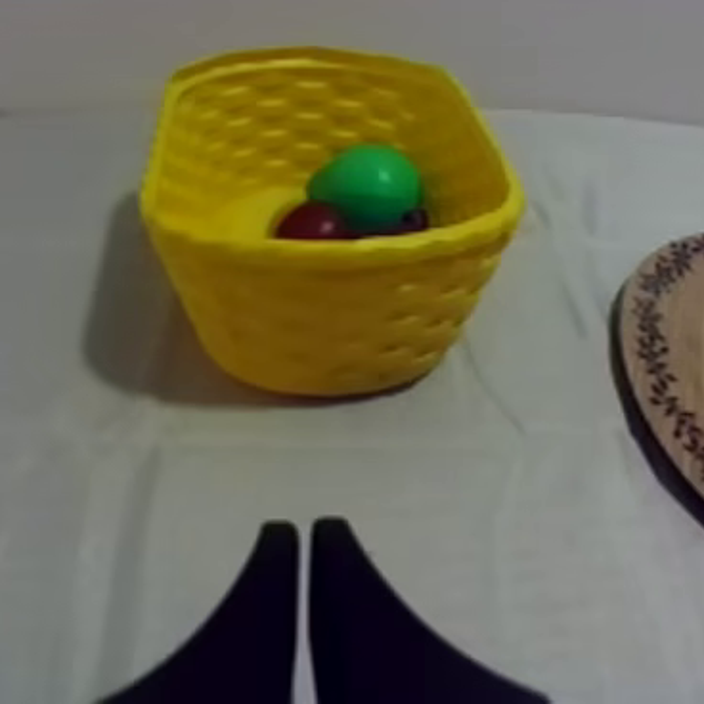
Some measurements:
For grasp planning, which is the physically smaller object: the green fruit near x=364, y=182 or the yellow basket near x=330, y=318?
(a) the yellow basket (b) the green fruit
b
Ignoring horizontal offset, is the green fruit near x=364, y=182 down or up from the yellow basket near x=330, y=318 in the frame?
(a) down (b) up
b
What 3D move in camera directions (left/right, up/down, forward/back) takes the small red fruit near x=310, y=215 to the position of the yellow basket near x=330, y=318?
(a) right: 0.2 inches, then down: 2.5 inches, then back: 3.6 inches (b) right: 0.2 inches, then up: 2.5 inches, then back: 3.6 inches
a
